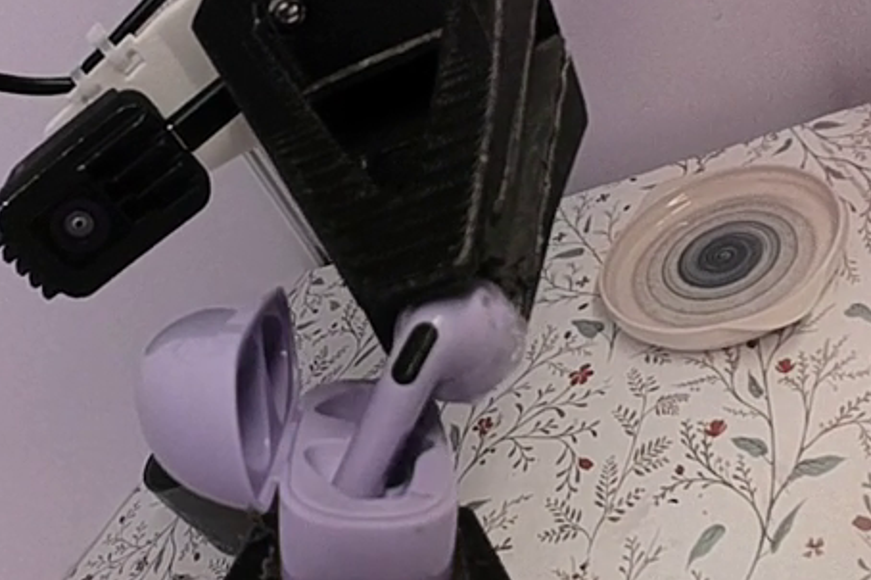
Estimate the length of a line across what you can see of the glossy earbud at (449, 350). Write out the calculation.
Real size: about 2.6 cm
Edges: (349, 444), (505, 299)
Size in pixels = sqrt((505 - 349)^2 + (444 - 299)^2) = 213 px
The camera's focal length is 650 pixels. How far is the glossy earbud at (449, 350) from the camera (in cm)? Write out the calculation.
Distance = focal length * real size / size in pixels = 650 * 2.6 / 213 = 7.9 cm
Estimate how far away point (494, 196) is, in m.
0.08
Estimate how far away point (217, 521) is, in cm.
41.5
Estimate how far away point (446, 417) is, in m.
0.46
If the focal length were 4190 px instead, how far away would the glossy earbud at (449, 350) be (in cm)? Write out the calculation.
Distance = focal length * real size / size in pixels = 4190 * 2.6 / 213 = 51.1 cm
